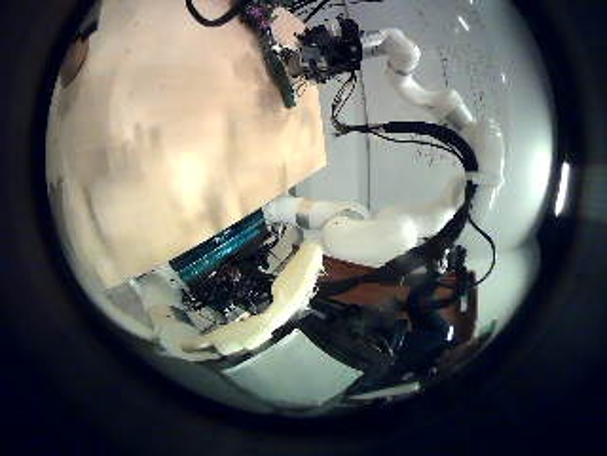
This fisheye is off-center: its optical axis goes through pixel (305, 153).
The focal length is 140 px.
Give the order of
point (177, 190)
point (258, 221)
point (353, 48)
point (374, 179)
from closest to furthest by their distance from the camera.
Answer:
point (177, 190)
point (353, 48)
point (258, 221)
point (374, 179)

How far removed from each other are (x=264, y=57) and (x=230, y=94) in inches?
7.51

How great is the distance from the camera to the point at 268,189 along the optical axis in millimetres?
429

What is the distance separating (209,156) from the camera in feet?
0.914

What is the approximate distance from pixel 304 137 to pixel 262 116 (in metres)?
0.234

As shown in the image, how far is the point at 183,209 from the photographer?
0.220m

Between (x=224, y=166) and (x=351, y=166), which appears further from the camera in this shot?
(x=351, y=166)

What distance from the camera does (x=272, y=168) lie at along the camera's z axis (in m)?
0.444

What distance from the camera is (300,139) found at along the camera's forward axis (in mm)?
578

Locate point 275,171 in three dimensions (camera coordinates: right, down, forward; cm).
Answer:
(-9.5, 5.8, 45.7)

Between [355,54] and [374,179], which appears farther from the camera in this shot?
[374,179]

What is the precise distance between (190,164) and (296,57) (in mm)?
305

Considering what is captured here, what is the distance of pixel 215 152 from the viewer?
0.290 m

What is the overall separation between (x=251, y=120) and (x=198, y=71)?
0.185 meters

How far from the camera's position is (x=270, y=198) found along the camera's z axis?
0.433 m

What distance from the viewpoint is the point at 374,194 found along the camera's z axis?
3.747ft

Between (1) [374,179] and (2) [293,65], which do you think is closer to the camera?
(2) [293,65]

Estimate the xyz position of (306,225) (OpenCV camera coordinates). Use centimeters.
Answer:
(0.2, 20.6, 39.0)

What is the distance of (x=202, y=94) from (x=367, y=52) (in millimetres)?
424

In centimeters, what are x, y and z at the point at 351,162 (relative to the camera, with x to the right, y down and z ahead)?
(39.6, 7.2, 119.5)

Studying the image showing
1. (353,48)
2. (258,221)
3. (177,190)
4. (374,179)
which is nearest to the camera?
(177,190)

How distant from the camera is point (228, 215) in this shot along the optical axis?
1.018 ft

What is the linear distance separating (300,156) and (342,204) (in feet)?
0.885
